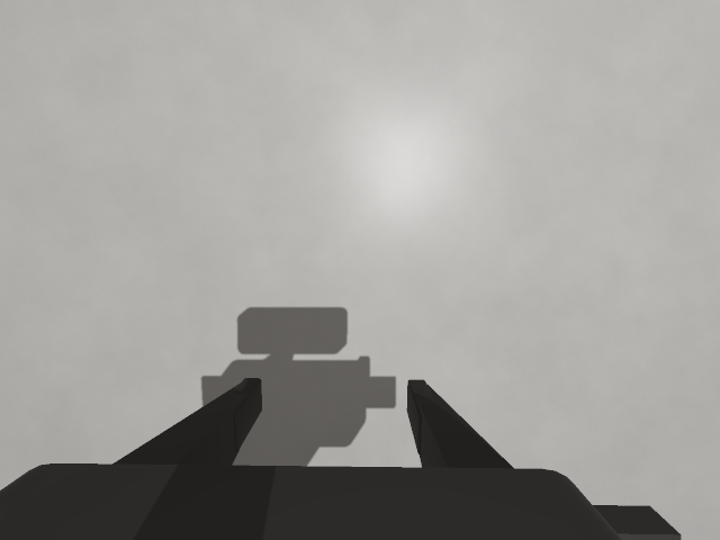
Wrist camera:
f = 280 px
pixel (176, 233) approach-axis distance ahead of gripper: 8.3 cm.
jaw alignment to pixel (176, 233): 11.0 cm left / 6.1 cm up.
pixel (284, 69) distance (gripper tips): 18.7 cm.
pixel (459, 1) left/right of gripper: Right.
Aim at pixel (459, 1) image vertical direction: Up.
